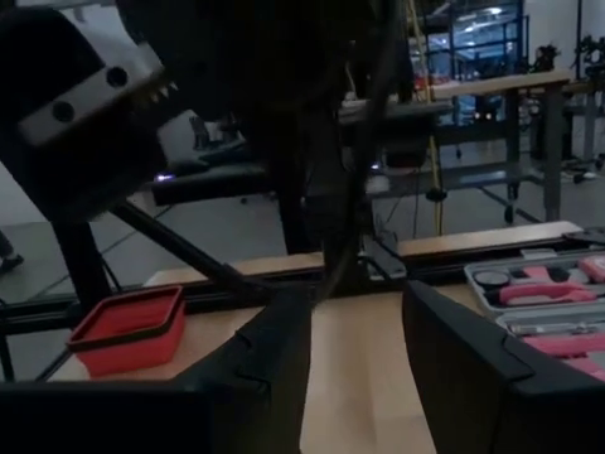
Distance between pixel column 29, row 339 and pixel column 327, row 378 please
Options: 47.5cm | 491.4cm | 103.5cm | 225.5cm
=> 47.5cm
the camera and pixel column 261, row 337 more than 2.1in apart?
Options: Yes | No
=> Yes
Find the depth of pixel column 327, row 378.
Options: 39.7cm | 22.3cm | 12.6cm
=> 39.7cm
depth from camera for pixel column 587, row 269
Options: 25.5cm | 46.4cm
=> 46.4cm
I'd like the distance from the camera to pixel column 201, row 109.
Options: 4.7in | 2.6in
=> 4.7in
